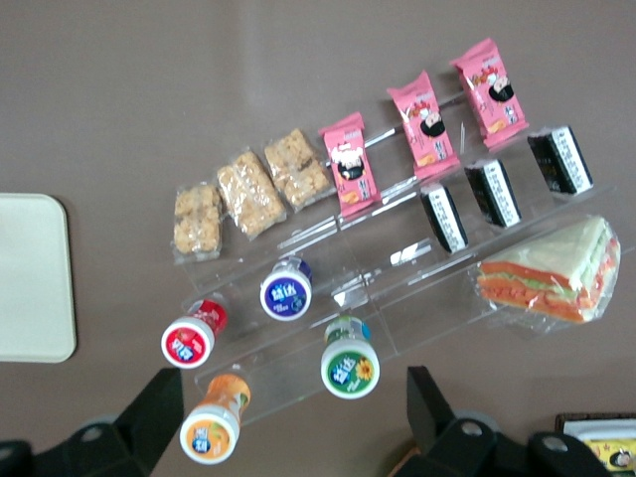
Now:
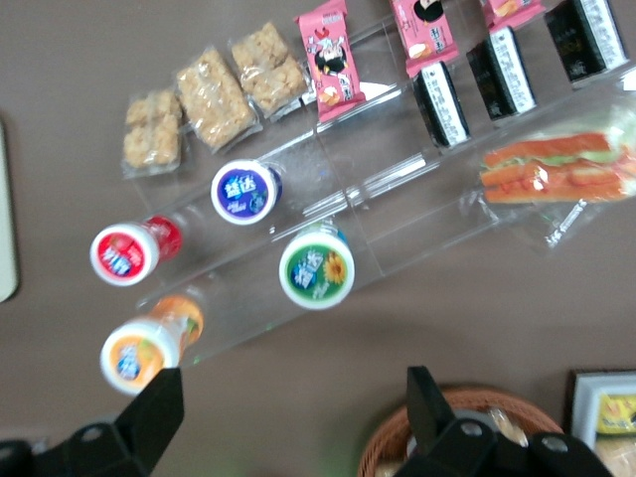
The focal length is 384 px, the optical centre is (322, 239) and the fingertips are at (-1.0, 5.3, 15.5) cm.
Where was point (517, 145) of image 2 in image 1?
[505, 263]
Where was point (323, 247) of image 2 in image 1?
[355, 353]
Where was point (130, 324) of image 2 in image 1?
[202, 408]
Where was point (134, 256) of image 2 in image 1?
[197, 345]
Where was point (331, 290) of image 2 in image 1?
[361, 385]
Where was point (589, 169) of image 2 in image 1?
[558, 297]
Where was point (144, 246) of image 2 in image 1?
[204, 337]
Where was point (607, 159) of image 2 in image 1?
[570, 295]
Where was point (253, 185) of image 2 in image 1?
[295, 290]
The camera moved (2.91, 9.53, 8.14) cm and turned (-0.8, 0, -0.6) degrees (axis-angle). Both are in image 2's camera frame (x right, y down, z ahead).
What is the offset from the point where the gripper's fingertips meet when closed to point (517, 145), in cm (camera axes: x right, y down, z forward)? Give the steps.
Same point in image 1: (505, 263)
Lens distortion: small
Corrected for the turn = (505, 263) rotated by (0.8, 0, 0.6) degrees = (505, 260)
Parallax in y = 260 - 145 = 115 px
Pixels from centre = 260 - 239 = 21 px
Depth = (focal length · move down - pixels from centre · move ahead) / parallax = (384 · 9.53 - 21 · 8.14) / 115 = (3659.52 - 170.94) / 115 = 3488.58 / 115 = 30.3 cm
Right of the camera = (x - centre x) · depth / focal length = (517 - 322) · 30.3 / 384 = 15.4 cm
Down from the camera = (y - centre y) · depth / focal length = (145 - 239) · 30.3 / 384 = -7.4 cm
Offset = (right, down, depth) - fingertips = (15.4, -7.4, 30.3) - (-1.0, 5.3, 15.5) = (16.4, -12.7, 14.8) cm
Between the fingers? no
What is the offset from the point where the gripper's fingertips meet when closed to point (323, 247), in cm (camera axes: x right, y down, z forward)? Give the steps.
Same point in image 1: (355, 353)
Lens distortion: small
Corrected for the turn = (355, 353) rotated by (0.8, 0, 0.6) degrees = (354, 348)
Parallax in y = 348 - 247 = 101 px
Pixels from centre = 348 - 239 = 109 px
Depth = (focal length · move down - pixels from centre · move ahead) / parallax = (384 · 9.53 - 109 · 8.14) / 101 = (3659.52 - 887.26) / 101 = 2772.26 / 101 = 27.4 cm
Right of the camera = (x - centre x) · depth / focal length = (323 - 322) · 27.4 / 384 = 0.1 cm
Down from the camera = (y - centre y) · depth / focal length = (247 - 239) · 27.4 / 384 = 0.6 cm
Offset = (right, down, depth) - fingertips = (0.1, 0.6, 27.4) - (-1.0, 5.3, 15.5) = (1.1, -4.7, 11.9) cm
Between the fingers? no
